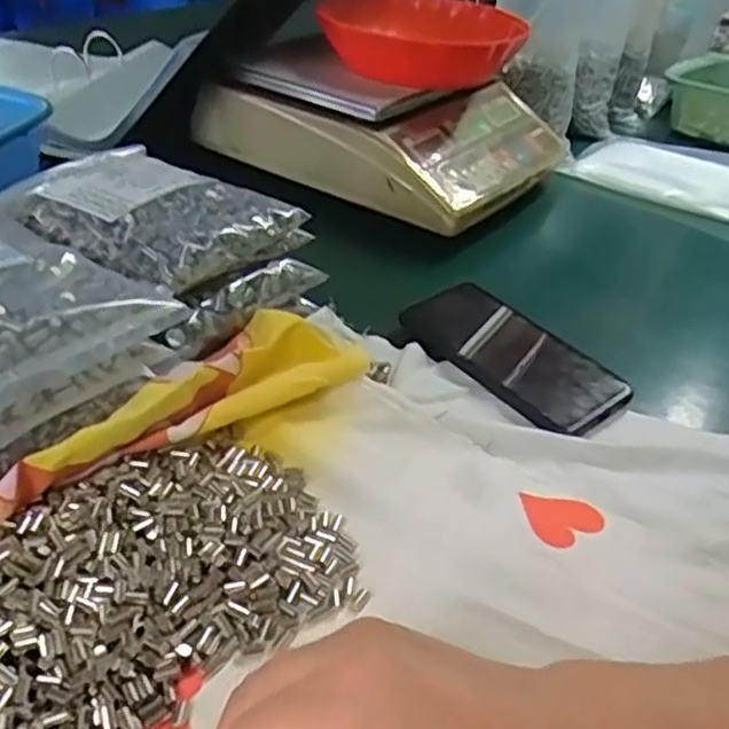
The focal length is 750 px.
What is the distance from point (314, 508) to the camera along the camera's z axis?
408 mm

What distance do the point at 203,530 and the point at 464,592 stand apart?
0.136 meters

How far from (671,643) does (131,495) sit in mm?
279

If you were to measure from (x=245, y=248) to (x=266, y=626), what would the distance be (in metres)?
0.242

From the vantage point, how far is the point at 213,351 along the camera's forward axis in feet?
1.560

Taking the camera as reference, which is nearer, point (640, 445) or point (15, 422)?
point (15, 422)

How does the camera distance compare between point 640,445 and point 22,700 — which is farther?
point 640,445

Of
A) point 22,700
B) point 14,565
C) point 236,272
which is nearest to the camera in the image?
point 22,700

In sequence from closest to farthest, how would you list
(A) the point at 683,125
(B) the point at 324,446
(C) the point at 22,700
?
(C) the point at 22,700 → (B) the point at 324,446 → (A) the point at 683,125

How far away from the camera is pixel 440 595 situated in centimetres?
36.9

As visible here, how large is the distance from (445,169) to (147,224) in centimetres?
32.5

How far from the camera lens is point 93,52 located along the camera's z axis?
94.7 centimetres

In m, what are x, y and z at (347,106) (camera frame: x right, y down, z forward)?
(-0.015, -0.230, 0.666)

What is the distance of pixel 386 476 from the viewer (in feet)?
1.397

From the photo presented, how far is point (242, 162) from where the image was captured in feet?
2.521

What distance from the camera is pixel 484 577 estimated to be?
0.379 meters

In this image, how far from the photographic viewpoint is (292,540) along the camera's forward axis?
38.8cm

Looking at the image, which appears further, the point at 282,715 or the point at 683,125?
the point at 683,125

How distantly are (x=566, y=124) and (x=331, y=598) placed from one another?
71.8cm

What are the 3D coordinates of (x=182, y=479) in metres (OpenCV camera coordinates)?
(-0.099, 0.063, 0.409)

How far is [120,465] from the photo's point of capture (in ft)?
1.333

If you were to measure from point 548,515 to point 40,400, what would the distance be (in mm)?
277

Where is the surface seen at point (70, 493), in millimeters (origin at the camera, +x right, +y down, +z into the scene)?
(-151, 66, 384)
